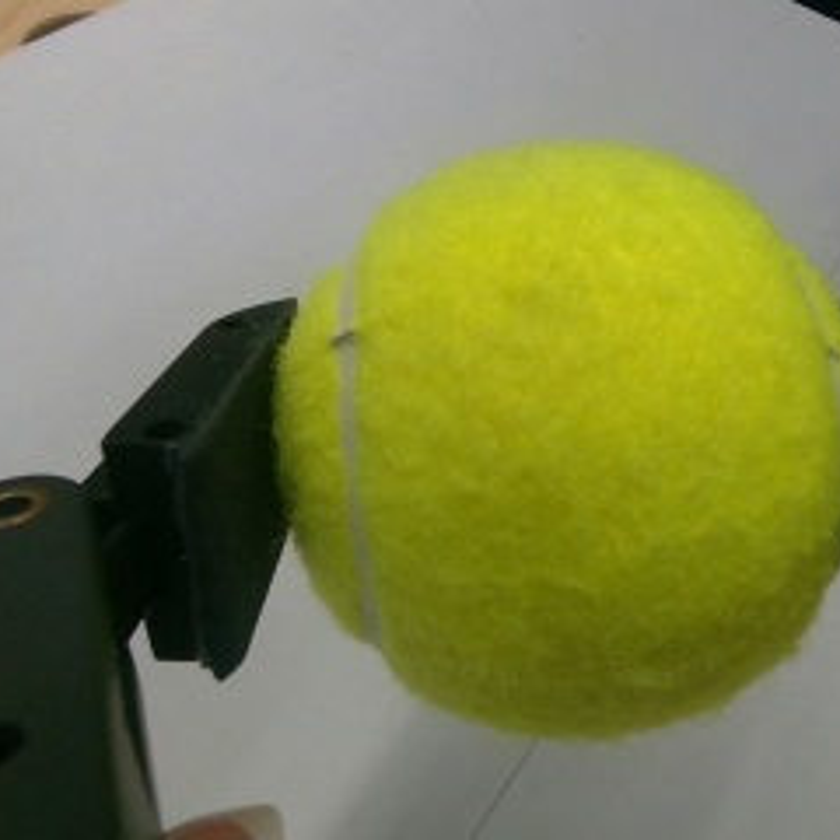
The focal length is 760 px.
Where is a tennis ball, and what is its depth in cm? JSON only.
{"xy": [575, 428], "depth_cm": 5.5}
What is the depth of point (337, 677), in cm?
18.1
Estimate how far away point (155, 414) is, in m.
0.08
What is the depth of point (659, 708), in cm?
6.6
